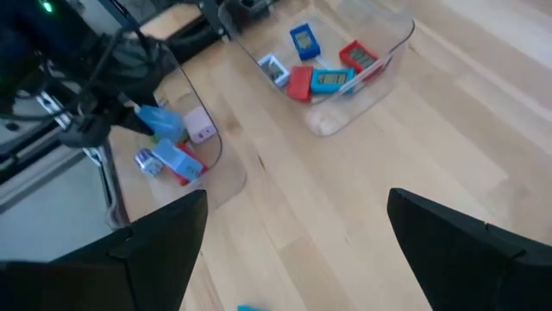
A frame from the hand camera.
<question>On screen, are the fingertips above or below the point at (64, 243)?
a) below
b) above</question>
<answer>b</answer>
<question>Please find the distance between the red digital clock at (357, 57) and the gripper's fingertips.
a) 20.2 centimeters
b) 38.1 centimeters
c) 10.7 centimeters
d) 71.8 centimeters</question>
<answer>b</answer>
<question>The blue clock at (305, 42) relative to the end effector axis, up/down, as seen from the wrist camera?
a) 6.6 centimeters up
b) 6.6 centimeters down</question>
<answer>a</answer>
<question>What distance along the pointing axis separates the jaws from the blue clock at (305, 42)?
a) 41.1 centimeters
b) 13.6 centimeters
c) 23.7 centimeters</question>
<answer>a</answer>
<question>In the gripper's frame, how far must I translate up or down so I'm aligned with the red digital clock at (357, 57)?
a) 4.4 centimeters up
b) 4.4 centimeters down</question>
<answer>a</answer>
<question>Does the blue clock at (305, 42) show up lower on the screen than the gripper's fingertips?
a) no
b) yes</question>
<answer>a</answer>
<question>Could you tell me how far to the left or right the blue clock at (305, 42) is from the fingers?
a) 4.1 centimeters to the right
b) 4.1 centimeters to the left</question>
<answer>a</answer>
